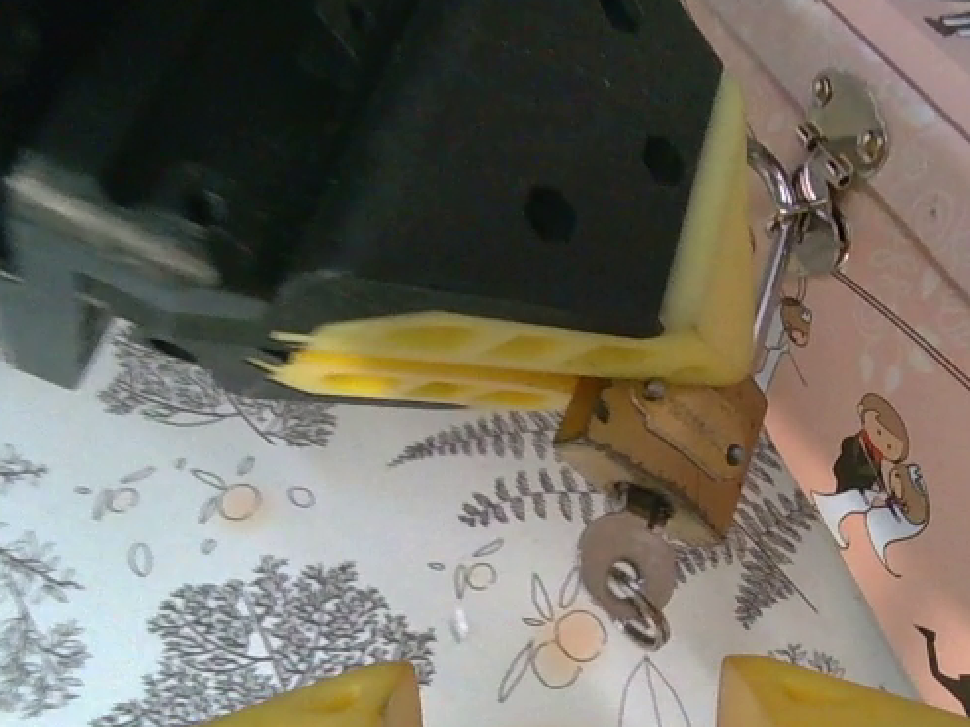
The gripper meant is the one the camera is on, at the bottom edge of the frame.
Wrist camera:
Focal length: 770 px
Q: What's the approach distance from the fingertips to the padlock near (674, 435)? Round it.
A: 1 inch
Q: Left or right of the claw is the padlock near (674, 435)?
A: right
